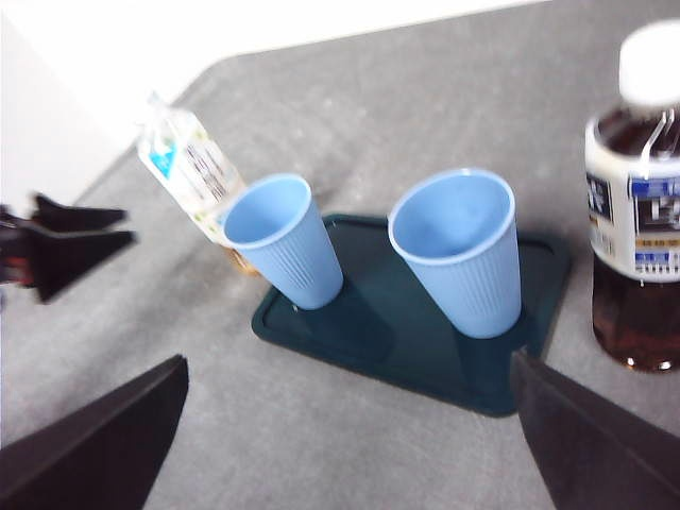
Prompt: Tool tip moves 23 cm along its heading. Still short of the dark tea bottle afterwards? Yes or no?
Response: no

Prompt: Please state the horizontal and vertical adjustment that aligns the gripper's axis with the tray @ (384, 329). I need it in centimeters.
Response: right 2.9 cm and down 13.3 cm

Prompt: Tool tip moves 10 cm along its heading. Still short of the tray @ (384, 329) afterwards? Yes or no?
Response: yes

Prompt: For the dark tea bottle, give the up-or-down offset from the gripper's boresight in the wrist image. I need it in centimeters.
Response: up 4.3 cm

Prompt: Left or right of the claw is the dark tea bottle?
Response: right

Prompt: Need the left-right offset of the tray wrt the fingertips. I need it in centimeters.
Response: right 2.9 cm

